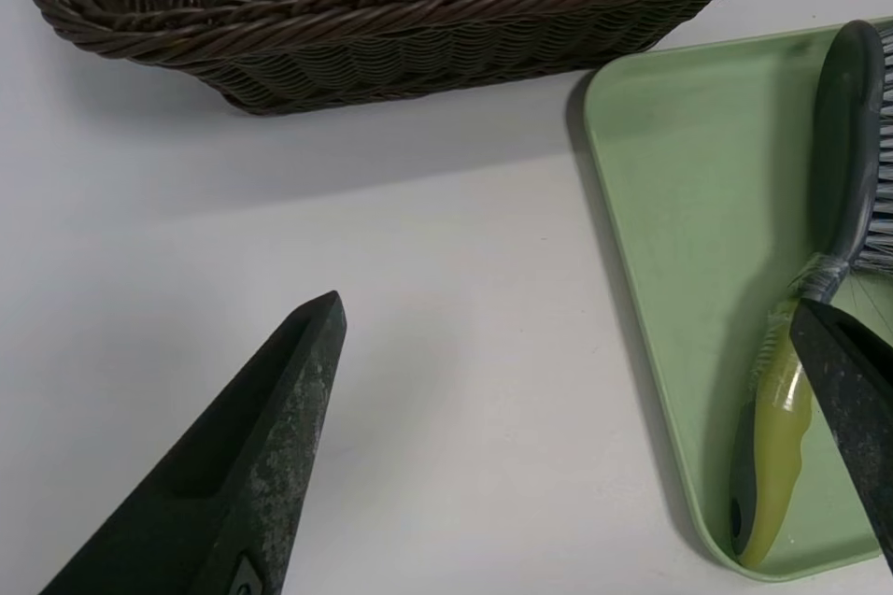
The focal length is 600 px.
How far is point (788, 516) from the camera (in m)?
0.27
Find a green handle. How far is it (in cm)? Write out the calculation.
Location: (784, 386)
Endpoints: (770, 547), (792, 300)
Span in pixels = sqrt((792 - 770)**2 + (547 - 300)**2) = 248 px
True span ~ 10.8 cm
Distance = focal length * true span / span in pixels = 600 * 10.8 / 248 = 26.1 cm
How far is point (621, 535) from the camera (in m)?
0.27
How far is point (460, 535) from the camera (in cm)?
26.6
